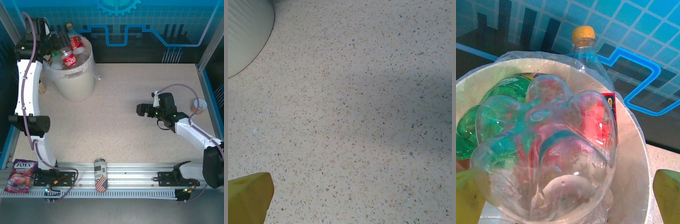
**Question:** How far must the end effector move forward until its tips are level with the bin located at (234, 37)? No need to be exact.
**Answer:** 28cm or so.

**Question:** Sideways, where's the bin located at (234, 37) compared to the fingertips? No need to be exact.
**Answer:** About 22cm to the left.

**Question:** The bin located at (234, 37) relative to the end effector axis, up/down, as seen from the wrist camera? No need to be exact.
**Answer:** Jog 5cm up.

